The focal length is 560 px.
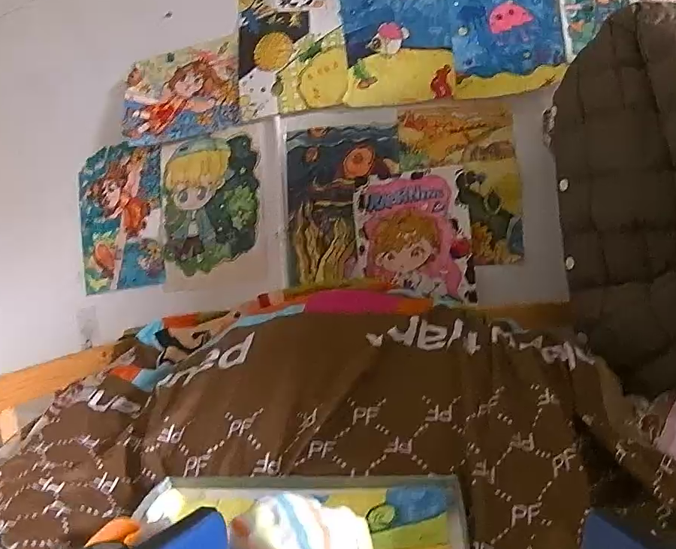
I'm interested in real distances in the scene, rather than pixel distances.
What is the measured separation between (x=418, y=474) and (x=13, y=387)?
694 mm

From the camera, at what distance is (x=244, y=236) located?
1335 mm

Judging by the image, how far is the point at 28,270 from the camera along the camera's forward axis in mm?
1452

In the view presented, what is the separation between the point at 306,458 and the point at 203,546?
592 mm

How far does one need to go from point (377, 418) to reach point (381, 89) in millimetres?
845

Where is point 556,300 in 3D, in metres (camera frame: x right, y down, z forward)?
(0.497, 0.050, 1.206)

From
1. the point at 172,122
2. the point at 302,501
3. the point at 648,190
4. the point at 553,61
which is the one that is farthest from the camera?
the point at 172,122

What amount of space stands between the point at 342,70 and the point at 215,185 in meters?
0.411

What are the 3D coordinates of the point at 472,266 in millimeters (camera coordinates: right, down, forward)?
(302, -21, 1236)

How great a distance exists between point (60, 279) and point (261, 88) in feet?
2.437

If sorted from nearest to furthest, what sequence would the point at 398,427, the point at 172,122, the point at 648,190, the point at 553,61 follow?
the point at 398,427 → the point at 648,190 → the point at 553,61 → the point at 172,122

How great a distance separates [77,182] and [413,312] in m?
1.049

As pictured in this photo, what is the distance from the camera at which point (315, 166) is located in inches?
51.45

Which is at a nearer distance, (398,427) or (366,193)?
(398,427)

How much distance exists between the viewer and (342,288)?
1097 mm

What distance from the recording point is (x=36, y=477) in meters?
0.618

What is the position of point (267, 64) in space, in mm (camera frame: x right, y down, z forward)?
(-185, -530, 1322)

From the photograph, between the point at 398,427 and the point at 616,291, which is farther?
the point at 616,291

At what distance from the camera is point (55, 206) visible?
4.702 ft

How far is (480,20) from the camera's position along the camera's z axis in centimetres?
124.2

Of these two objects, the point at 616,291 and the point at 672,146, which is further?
the point at 616,291

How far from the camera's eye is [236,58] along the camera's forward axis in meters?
1.336

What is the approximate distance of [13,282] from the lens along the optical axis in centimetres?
146.3
